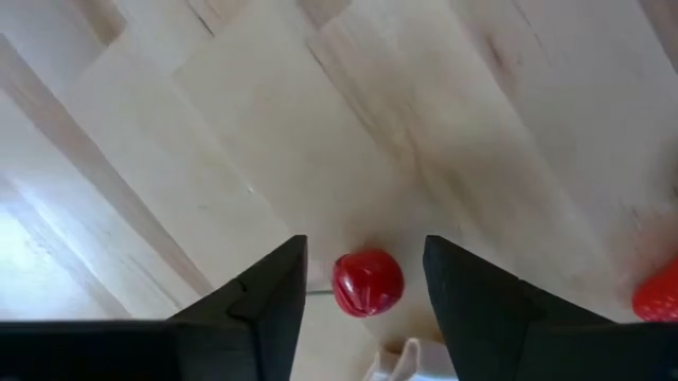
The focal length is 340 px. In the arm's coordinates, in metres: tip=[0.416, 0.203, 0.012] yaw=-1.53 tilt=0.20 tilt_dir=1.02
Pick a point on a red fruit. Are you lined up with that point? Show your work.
Red fruit: at (368, 282)
Spot straight below the gripper: (378, 229)
Gap right in the image ≈ -0.002 m
Gap up in the image ≈ -0.013 m
Image right, in the arm's axes = (cos(yaw), sin(yaw)) = (cos(-1.53), sin(-1.53)) = (0.041, -0.999)
Image up, in the arm's axes = (-sin(yaw), cos(yaw)) = (0.999, 0.041)
Move = gap right · image right + gap up · image up = -0.002 · (0.041, -0.999) + (-0.013) · (0.999, 0.041) = (-0.013, 0.001) m
Goal = tip + move = (0.416, 0.203) + (-0.013, 0.001) = (0.403, 0.204) m
Length of the move = √((-0.013)² + 0.001²) = 0.013 m
Lined up (within 0.02 m)? 0.013 < 0.02, so yes
